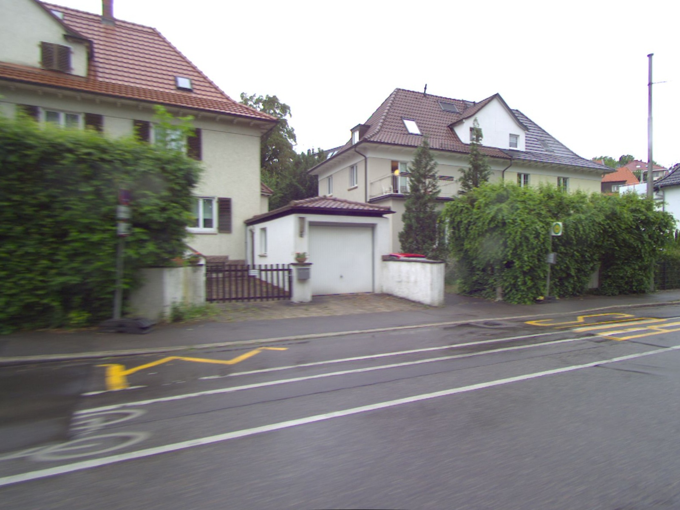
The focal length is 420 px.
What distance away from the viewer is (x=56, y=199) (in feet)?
25.0

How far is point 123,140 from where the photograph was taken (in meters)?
8.24

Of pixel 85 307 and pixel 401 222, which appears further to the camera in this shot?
pixel 401 222

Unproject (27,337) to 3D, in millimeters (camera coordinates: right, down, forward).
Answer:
(-5412, 1382, 7559)

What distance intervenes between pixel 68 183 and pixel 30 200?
620mm

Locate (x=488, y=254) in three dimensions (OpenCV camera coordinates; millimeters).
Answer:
(4894, -20, 13534)

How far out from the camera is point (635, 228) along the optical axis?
16.0 m

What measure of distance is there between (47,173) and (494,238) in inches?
455

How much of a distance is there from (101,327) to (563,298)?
42.0 ft

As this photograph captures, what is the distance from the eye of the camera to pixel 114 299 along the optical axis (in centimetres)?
800

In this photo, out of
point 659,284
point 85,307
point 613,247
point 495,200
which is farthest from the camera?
point 659,284

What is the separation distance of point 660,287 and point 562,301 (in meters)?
8.79

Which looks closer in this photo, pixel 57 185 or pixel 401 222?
pixel 57 185

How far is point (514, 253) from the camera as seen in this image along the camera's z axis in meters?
12.8

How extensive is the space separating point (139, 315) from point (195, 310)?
2.00m

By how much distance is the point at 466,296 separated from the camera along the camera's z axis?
13.3 meters

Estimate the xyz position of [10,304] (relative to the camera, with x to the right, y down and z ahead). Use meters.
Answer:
(-5.61, 0.81, 7.46)

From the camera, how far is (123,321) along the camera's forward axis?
7.80 m

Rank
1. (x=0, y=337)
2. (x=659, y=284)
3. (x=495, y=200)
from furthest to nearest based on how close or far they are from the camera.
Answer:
(x=659, y=284) > (x=495, y=200) > (x=0, y=337)

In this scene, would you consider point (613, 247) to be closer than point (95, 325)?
No

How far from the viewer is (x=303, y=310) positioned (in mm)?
10495

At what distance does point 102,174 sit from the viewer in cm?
776

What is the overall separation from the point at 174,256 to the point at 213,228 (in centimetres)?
893
